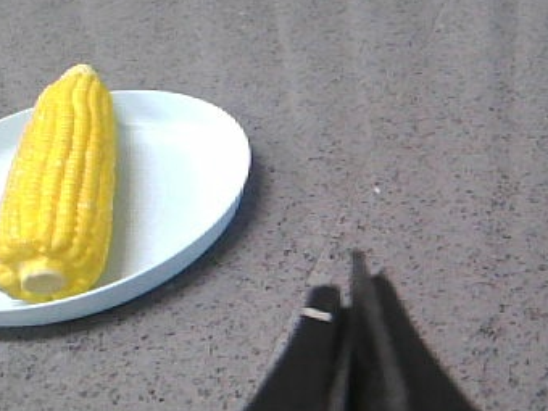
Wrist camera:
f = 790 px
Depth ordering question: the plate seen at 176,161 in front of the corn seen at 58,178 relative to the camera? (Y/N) N
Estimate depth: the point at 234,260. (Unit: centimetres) 39.0 cm
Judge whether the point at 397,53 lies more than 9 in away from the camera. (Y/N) Y
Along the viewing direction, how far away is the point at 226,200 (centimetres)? 41.5 cm
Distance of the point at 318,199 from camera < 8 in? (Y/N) N
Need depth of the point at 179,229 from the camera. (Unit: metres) 0.408 m
